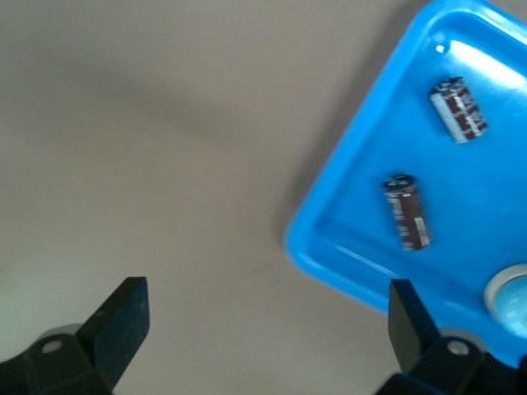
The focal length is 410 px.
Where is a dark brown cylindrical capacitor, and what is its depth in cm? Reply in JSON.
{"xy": [451, 97], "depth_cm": 31.0}
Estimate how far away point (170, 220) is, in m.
0.391
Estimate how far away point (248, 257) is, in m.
0.398
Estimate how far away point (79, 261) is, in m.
0.410
